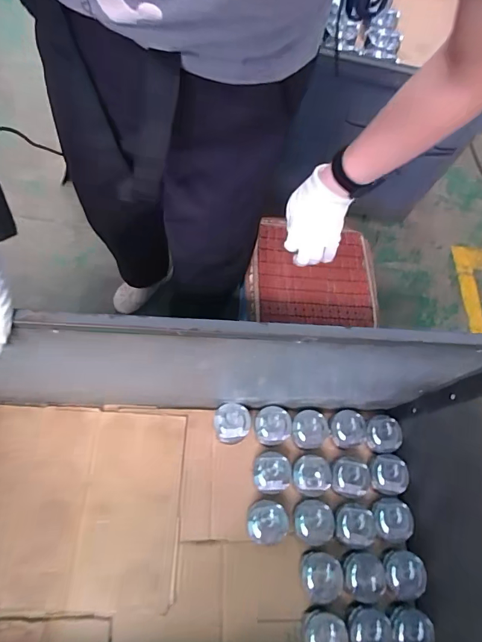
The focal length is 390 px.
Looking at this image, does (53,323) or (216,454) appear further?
(216,454)

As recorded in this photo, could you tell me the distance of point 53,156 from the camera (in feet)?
4.333

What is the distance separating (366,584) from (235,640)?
270mm

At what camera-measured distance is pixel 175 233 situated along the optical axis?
0.603m

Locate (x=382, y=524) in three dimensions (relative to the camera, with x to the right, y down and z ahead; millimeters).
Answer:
(295, 425, 820)

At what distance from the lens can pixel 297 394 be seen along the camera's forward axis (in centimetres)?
88.3

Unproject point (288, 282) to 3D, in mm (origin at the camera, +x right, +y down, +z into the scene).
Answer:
(100, -82, 829)

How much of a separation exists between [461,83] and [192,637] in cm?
92.7

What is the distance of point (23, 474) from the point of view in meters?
0.852

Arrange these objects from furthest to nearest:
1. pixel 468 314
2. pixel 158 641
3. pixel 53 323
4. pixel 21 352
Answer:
pixel 468 314 → pixel 158 641 → pixel 21 352 → pixel 53 323

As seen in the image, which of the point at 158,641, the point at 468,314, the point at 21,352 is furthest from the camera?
the point at 468,314

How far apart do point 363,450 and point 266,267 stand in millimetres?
496

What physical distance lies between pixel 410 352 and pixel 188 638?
66.1cm

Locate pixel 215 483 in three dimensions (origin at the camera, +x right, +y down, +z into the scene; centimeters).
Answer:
(-5.5, 35.6, 85.9)

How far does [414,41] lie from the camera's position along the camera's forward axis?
3.088ft

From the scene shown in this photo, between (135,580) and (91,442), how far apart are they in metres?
0.286

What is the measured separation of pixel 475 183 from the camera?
1.708m

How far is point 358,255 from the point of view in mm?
882

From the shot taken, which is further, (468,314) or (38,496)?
(468,314)

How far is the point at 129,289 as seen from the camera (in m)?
1.184

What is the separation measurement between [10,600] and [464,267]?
1.682 metres

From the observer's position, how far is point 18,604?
0.730 m
